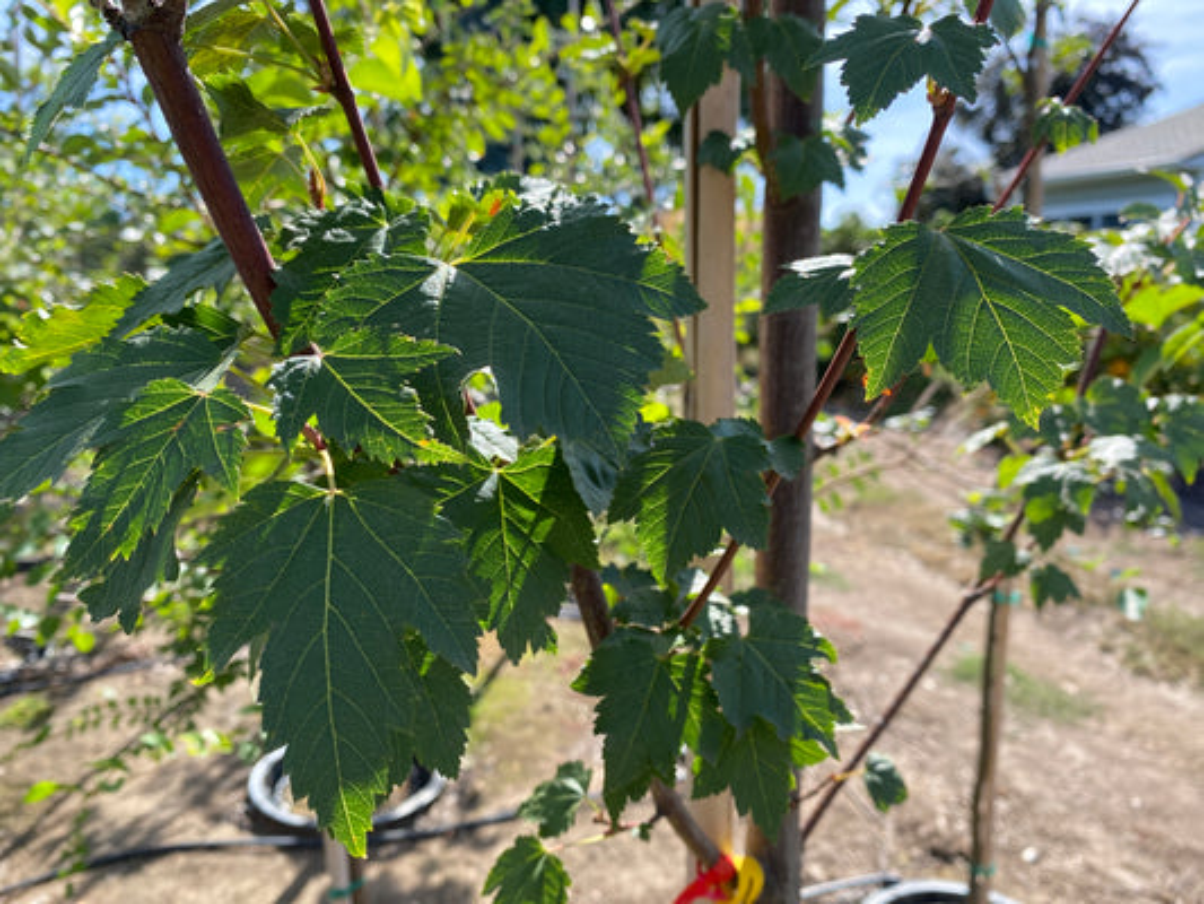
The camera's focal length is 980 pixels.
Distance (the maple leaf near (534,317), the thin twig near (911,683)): 26 inches
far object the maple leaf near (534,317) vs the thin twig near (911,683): the thin twig
